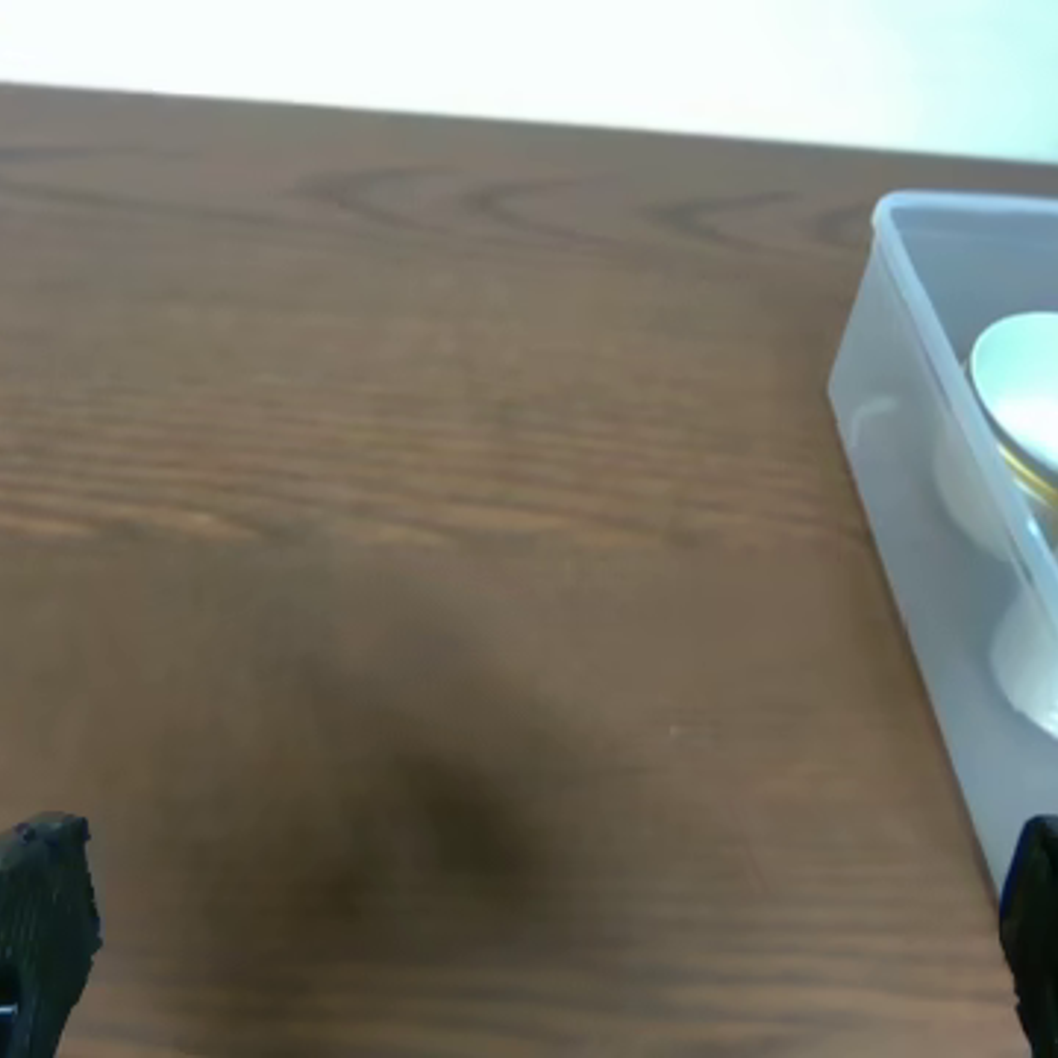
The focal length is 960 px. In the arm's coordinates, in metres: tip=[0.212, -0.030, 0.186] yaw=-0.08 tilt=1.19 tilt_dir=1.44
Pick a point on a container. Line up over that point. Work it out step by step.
Container: at (983, 260)
Where the gripper would land: below the picture
Gap right in the picture ≈ 0.208 m
Gap up in the picture ≈ 0.322 m
Picture right, in the arm's axes = (cos(yaw), sin(yaw)) = (cos(-0.08), sin(-0.08)) = (0.997, -0.080)
Picture up, in the arm's axes = (-sin(yaw), cos(yaw)) = (0.080, 0.997)
Move = gap right * picture right + gap up * picture up = 0.208 * (0.997, -0.080) + 0.322 * (0.080, 0.997) = (0.233, 0.304) m
New position = tip + move = (0.212, -0.030) + (0.233, 0.304) = (0.445, 0.274) m
Length of the move = sqrt(0.233^2 + 0.304^2) = 0.383 m
Lined up before moving (within 0.02 m)? 0.383 >= 0.02, so no
